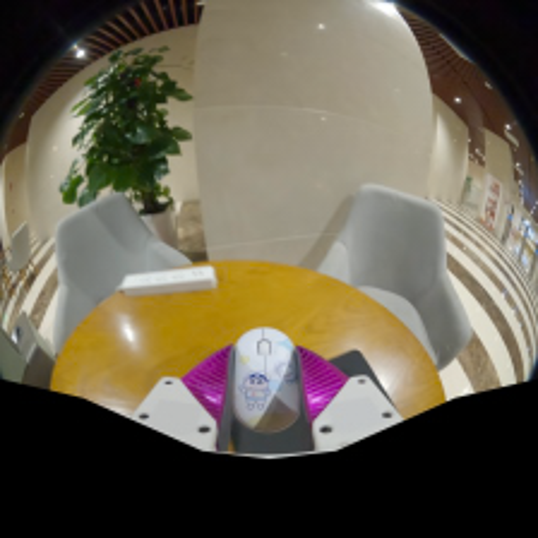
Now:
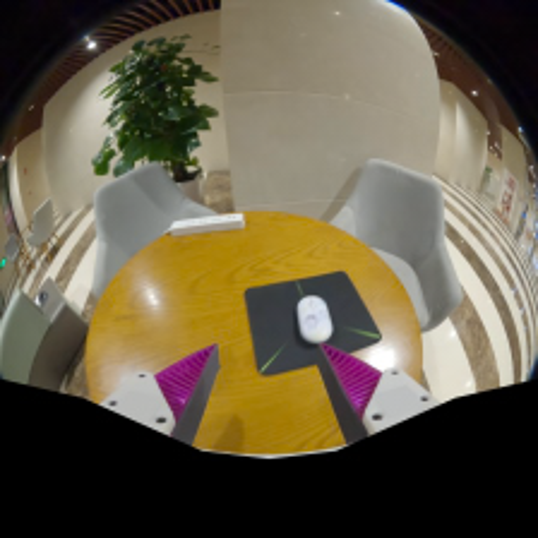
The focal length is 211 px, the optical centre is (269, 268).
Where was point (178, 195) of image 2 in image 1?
[144, 233]
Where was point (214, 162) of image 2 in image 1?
[188, 190]
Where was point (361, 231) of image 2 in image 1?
[355, 270]
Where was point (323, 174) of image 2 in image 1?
[309, 204]
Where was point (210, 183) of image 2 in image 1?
[183, 214]
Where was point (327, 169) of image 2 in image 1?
[314, 198]
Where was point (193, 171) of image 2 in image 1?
[164, 202]
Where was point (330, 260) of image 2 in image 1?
[338, 334]
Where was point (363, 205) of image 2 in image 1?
[357, 239]
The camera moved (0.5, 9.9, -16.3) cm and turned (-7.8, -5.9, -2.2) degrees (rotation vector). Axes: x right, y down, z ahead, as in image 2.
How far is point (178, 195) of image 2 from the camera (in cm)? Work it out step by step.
In image 1: (144, 233)
Lens distortion: too large to triangulate
Estimated depth ≈ 109.1 cm
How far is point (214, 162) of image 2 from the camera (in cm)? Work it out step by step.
In image 1: (188, 190)
Lens distortion: too large to triangulate
Estimated depth ≈ 318.6 cm
